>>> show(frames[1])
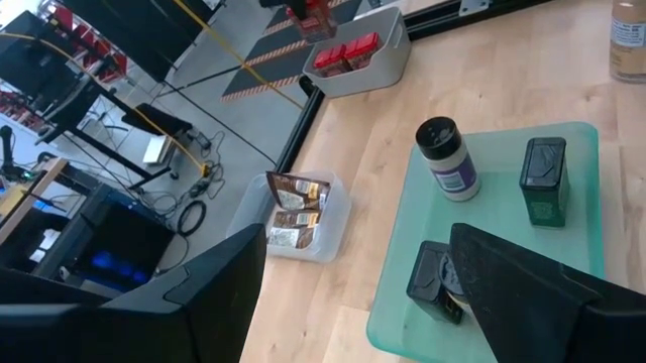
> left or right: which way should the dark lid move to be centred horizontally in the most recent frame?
Left.
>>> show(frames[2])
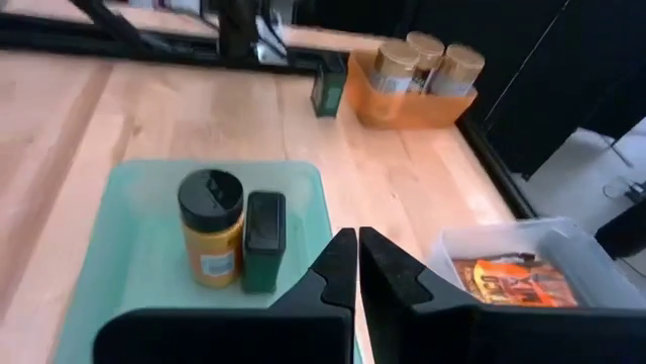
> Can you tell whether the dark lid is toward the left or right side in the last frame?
Left.
